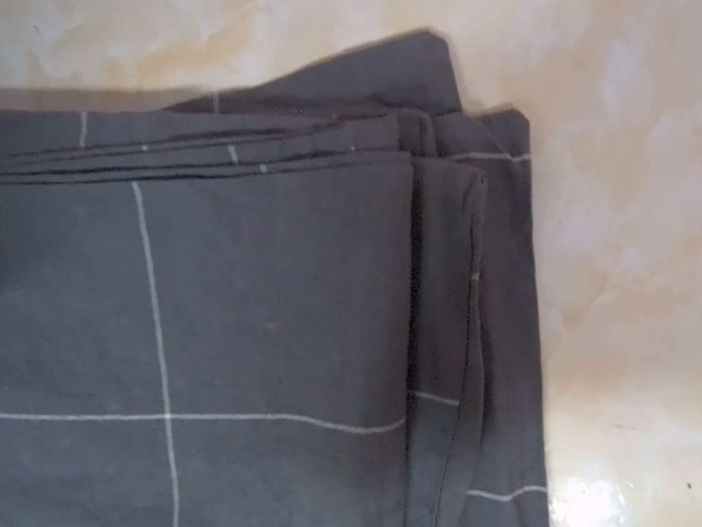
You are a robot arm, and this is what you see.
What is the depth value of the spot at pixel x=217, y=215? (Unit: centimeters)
14.2

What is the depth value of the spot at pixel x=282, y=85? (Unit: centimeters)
15.2

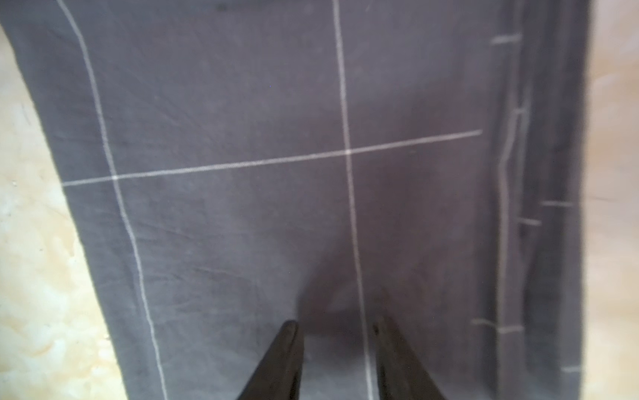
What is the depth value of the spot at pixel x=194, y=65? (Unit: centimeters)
9.0

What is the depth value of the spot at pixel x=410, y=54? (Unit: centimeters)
8.2

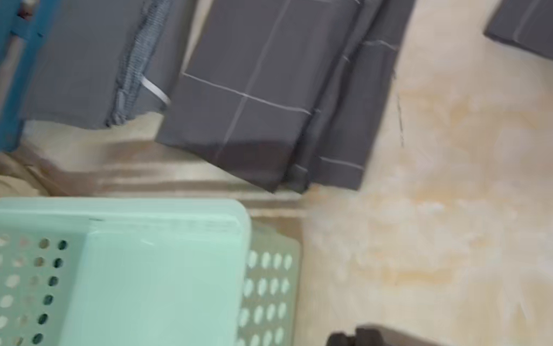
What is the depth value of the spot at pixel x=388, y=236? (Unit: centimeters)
24.3

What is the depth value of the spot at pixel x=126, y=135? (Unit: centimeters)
41.2

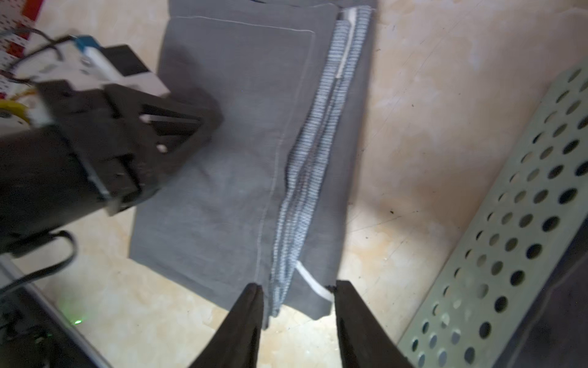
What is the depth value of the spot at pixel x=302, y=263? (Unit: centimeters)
18.6

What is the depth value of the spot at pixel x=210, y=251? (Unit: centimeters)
19.5

